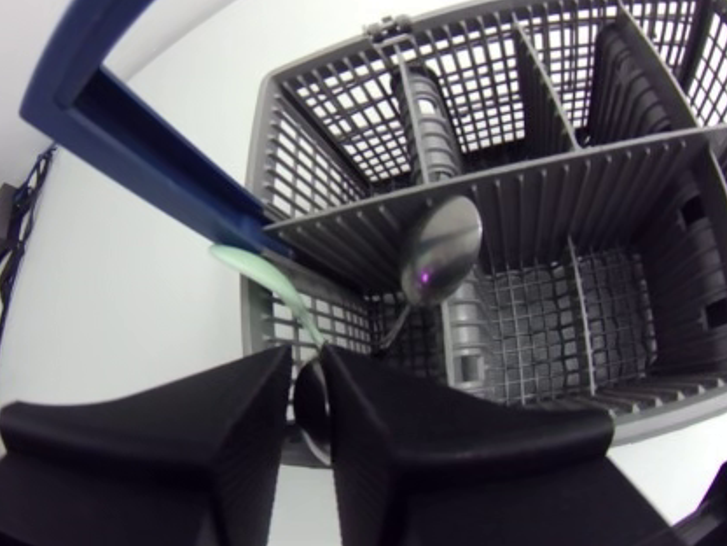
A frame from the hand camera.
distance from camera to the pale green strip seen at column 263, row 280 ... 11.0 cm
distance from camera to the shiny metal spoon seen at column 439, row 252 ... 10.7 cm
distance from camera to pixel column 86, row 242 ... 37.8 cm
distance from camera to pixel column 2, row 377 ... 41.3 cm
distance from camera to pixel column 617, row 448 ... 16.2 cm
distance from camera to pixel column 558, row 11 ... 12.0 cm
